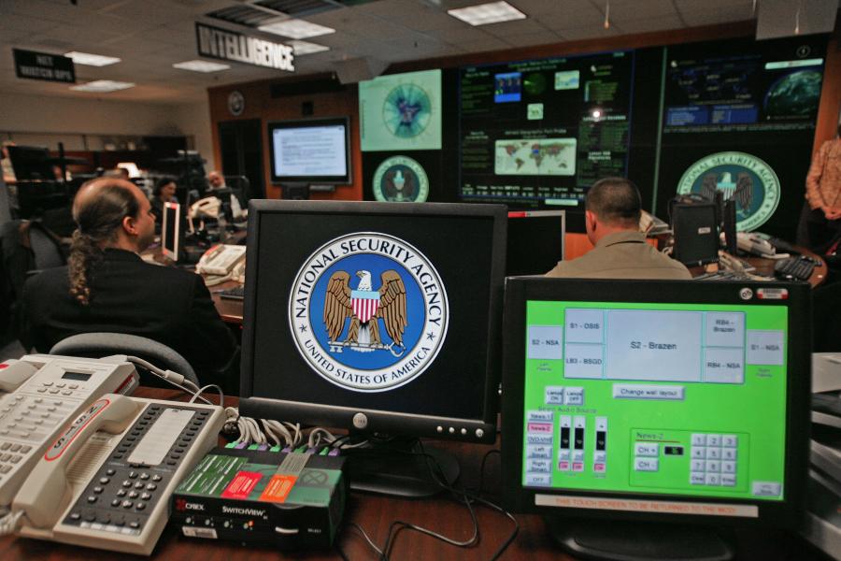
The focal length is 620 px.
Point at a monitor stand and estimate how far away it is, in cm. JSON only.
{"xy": [400, 469], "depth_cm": 92.7}
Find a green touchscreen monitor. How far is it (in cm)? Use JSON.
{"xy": [657, 399], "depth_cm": 76.2}
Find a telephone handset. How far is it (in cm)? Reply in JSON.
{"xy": [115, 472], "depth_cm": 81.9}
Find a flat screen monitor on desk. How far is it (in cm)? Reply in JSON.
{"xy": [375, 321], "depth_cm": 89.8}
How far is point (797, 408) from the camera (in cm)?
72.9
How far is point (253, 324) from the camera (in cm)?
94.1
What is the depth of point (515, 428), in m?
0.771
